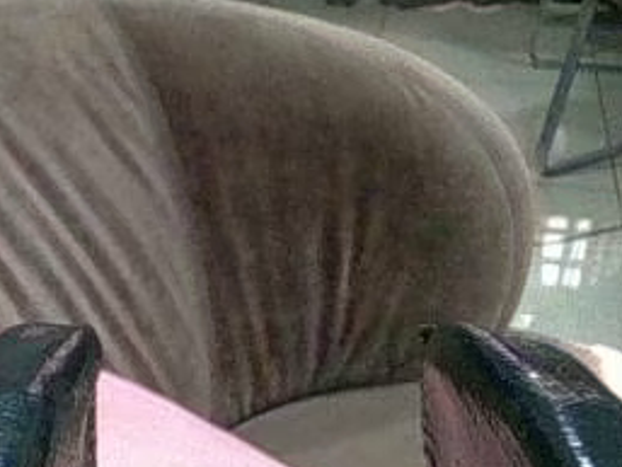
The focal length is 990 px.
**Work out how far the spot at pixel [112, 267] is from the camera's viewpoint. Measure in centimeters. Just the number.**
65.3

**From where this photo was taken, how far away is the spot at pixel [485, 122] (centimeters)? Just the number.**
83.0

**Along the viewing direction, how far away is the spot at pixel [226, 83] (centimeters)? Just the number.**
74.1

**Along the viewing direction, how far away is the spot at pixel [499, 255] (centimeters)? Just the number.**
82.8

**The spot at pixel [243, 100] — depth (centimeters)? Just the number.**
74.3

